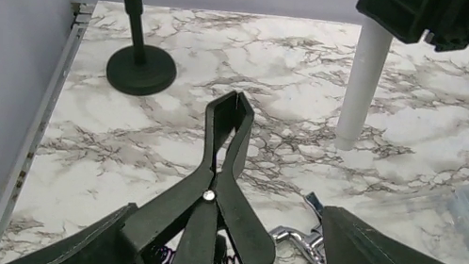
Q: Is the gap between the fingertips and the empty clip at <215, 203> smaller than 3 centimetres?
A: Yes.
